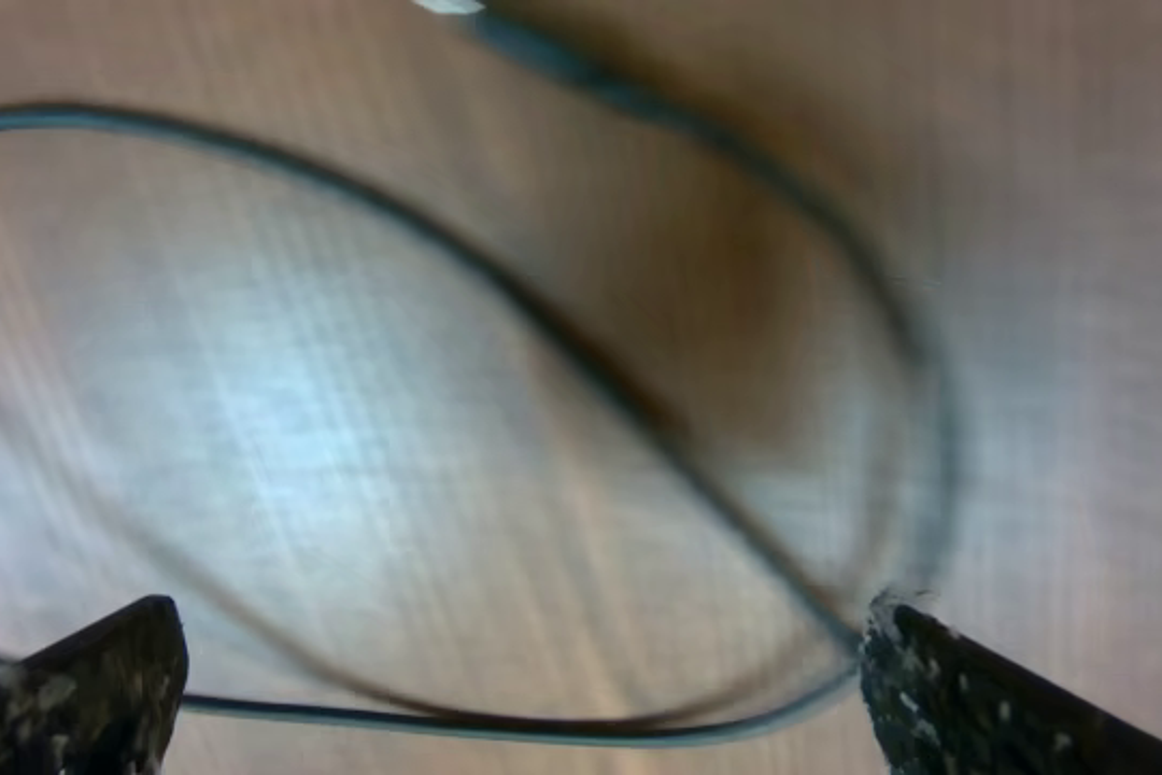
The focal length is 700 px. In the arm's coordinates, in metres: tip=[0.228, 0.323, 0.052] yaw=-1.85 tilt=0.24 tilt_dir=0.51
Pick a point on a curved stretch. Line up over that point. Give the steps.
Curved stretch: pixel (523, 44)
Spot straight below the gripper: (572, 468)
Offset right in the picture ≈ -0.010 m
Offset up in the picture ≈ 0.083 m
Picture right, in the arm's axes = (cos(yaw), sin(yaw)) = (cos(-1.85), sin(-1.85)) = (-0.276, -0.961)
Picture up, in the arm's axes = (-sin(yaw), cos(yaw)) = (0.961, -0.276)
Move = offset right × picture right + offset up × picture up = -0.010 × (-0.276, -0.961) + 0.083 × (0.961, -0.276) = (0.083, -0.013) m
Target = tip + move = (0.228, 0.323) + (0.083, -0.013) = (0.311, 0.310) m
Distance to move = √(0.083² + (-0.013)²) = 0.084 m
Already lined up (within 0.02 m)? 0.084 ≥ 0.02, so no
